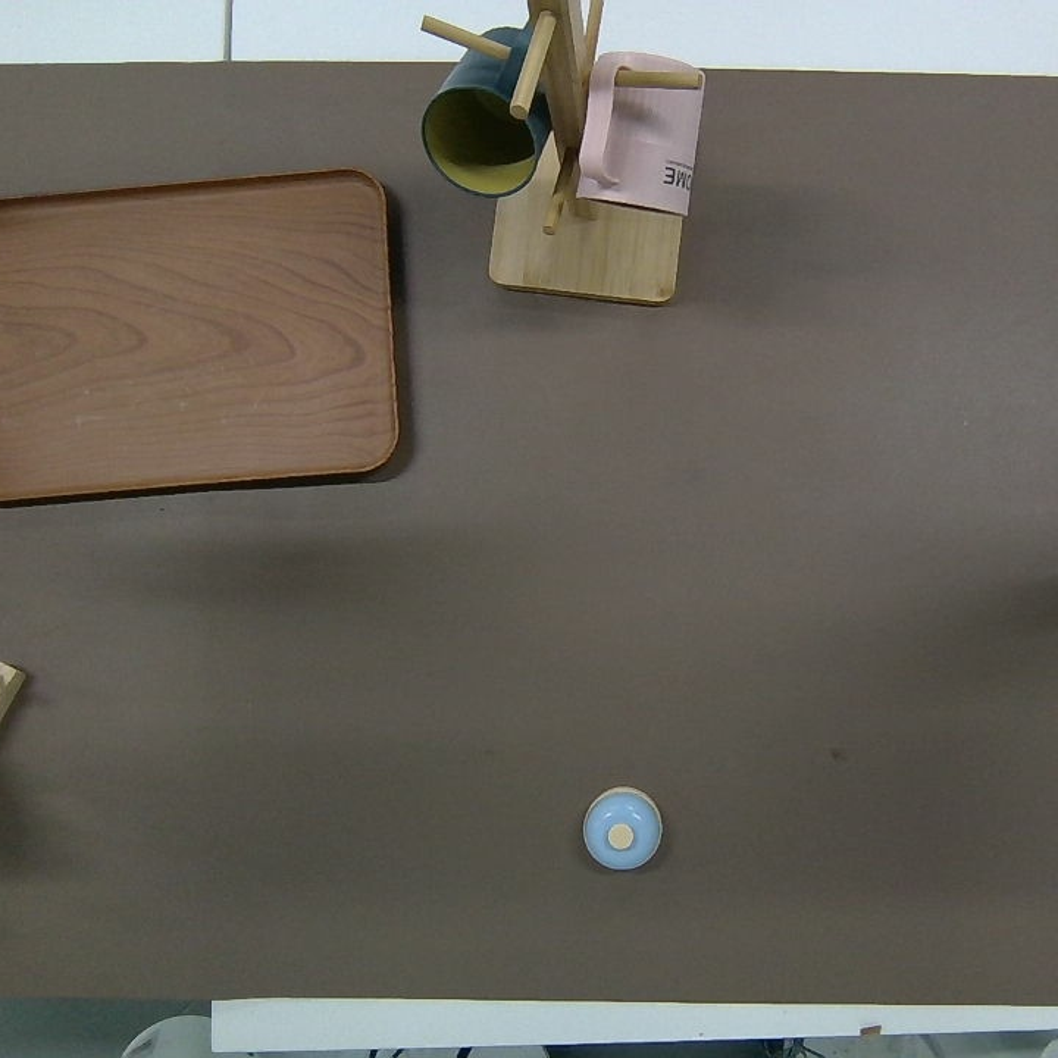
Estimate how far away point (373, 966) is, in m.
0.817
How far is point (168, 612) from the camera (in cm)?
84.0
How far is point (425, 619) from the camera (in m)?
0.845
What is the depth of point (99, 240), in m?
0.873
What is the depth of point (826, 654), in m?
0.844
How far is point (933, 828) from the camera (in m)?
0.837
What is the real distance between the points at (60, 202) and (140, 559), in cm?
32.3
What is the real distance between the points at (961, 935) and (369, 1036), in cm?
48.7
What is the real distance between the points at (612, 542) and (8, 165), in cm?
62.6
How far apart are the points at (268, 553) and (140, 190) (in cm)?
33.8
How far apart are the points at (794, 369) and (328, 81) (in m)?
0.480
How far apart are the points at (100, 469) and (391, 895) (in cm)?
43.2
